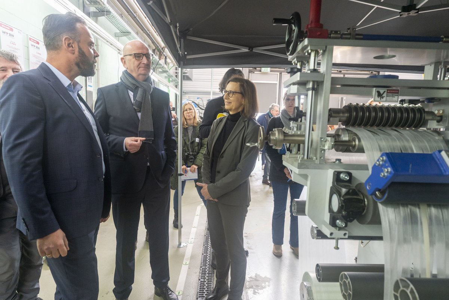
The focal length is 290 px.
I want to know how far the gray patterned scarf at (141, 103) is from the camera. Roughly is fine.
Close to 171 centimetres.
What depth would a depth sensor at the camera report for the black handwheel? Roughly is fine.
97 centimetres.
Identify whichever of the black roller at (382, 115) and the black-framed eyeglasses at (141, 56) lies farther from the camera.
The black-framed eyeglasses is further.
